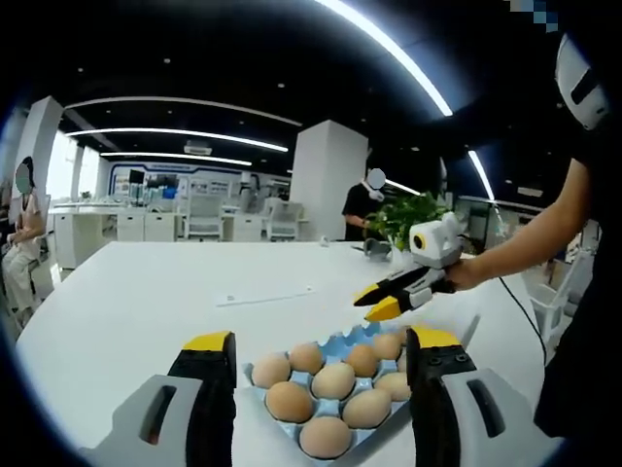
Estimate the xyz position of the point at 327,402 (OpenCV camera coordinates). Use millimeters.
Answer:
(8, 152, 145)

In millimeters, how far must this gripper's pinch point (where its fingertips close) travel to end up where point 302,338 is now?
214

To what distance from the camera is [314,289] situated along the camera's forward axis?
516 mm

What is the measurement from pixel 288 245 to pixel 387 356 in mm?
865

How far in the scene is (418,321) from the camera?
377 millimetres

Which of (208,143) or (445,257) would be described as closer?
(445,257)

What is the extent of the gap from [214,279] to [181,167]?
6880 mm

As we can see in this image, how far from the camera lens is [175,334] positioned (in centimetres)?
23.5

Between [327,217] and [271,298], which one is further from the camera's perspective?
[327,217]

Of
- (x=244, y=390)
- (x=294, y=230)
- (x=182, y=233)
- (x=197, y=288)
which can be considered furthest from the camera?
(x=294, y=230)

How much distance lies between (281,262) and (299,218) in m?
2.313

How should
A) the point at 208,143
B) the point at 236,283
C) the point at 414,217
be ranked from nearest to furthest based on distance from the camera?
the point at 236,283 → the point at 414,217 → the point at 208,143

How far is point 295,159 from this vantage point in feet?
12.937

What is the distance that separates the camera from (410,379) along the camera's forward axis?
77 millimetres

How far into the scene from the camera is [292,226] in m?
2.926

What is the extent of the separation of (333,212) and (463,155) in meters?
3.015

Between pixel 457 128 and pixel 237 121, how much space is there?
424.8 centimetres

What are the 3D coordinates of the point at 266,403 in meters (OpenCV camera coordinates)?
(-0.046, 0.150, 0.137)

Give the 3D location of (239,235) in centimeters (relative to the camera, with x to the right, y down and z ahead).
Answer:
(-100.7, -0.8, 252.6)

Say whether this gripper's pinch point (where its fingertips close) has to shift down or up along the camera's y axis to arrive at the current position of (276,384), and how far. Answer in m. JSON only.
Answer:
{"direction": "down", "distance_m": 0.085}

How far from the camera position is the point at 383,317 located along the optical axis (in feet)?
0.828

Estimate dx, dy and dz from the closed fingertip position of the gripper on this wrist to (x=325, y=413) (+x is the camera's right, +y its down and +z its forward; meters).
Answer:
(0.009, 0.104, 0.008)

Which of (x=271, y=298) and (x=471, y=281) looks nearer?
(x=471, y=281)

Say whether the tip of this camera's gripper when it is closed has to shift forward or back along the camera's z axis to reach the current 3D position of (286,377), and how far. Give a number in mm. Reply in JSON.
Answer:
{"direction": "forward", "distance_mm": 50}

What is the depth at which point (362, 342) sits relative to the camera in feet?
0.892

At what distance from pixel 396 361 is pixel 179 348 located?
290 mm

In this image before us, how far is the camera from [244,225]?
2537 mm
